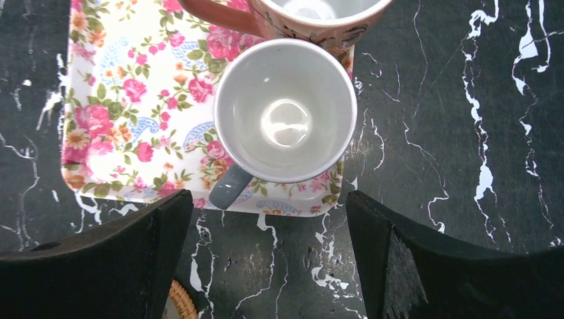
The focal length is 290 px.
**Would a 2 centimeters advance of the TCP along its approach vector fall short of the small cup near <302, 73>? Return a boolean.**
true

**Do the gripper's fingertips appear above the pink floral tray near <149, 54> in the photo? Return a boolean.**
false

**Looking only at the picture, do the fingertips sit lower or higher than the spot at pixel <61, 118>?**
lower

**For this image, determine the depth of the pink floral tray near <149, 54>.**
about 22.6 centimeters

